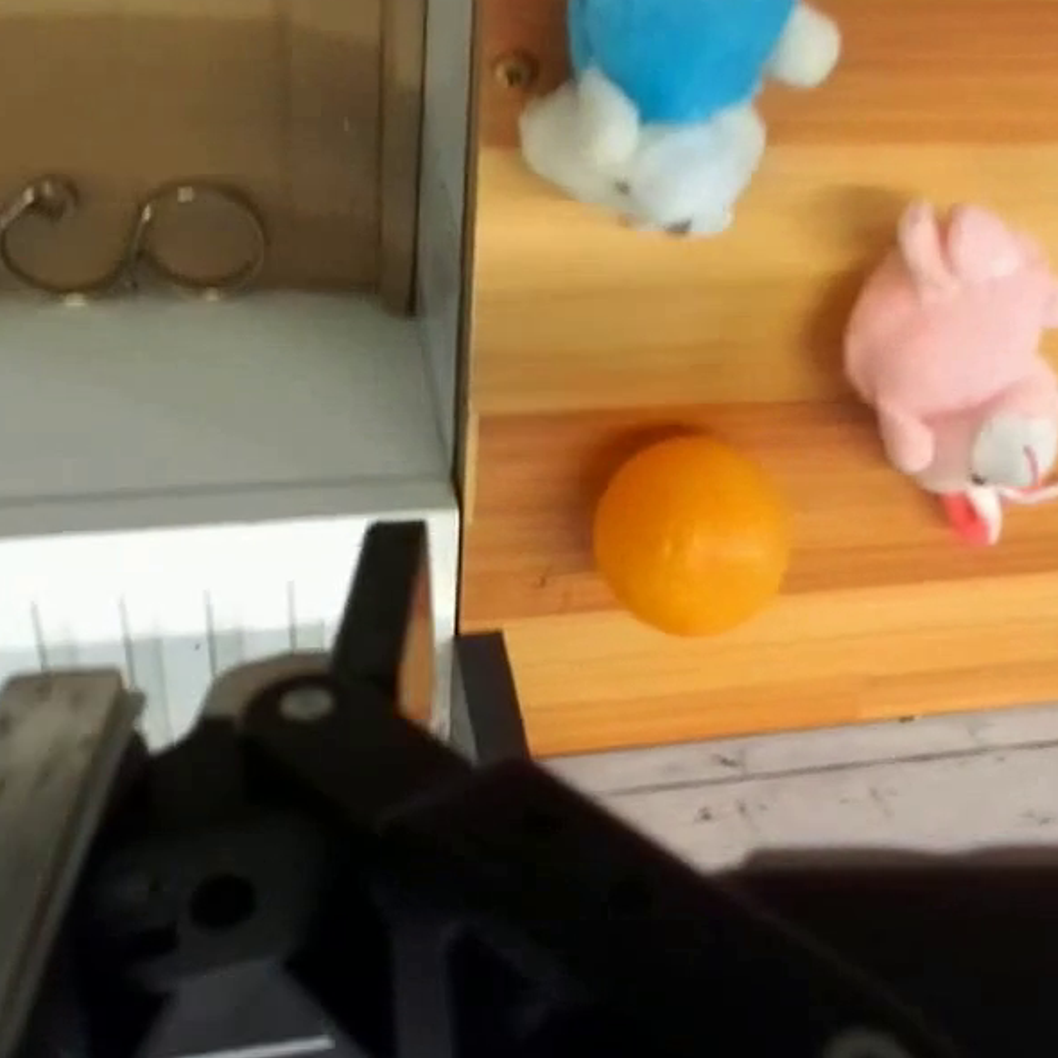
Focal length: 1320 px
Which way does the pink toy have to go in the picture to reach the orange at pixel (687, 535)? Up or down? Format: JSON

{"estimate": "down"}

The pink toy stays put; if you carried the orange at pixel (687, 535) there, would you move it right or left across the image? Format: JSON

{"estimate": "right"}

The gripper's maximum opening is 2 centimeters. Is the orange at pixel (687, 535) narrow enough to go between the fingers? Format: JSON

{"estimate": false}

